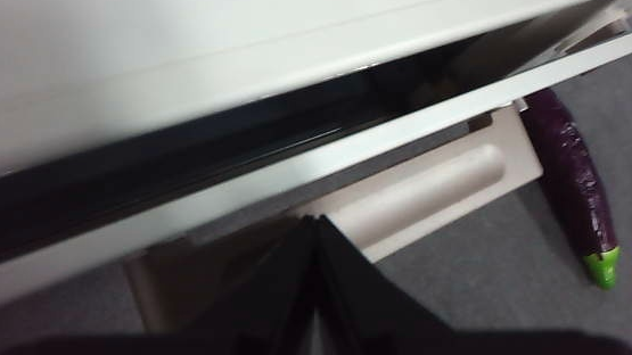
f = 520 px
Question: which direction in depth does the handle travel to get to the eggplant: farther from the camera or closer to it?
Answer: Farther

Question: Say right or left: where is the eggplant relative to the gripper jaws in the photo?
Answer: Right

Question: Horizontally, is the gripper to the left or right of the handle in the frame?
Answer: Left

